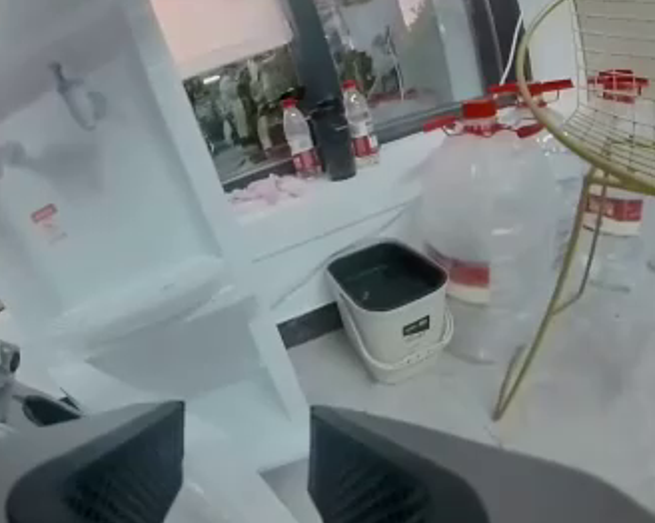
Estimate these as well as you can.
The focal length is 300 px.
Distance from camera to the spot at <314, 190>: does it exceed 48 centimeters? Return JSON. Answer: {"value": true}
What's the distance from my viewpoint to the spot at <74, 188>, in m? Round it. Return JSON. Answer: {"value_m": 0.25}
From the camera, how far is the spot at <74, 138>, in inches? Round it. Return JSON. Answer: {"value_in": 9}
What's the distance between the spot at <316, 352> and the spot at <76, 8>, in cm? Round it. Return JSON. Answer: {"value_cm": 82}
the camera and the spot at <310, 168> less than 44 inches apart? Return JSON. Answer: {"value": true}
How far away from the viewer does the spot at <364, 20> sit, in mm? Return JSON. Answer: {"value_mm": 929}
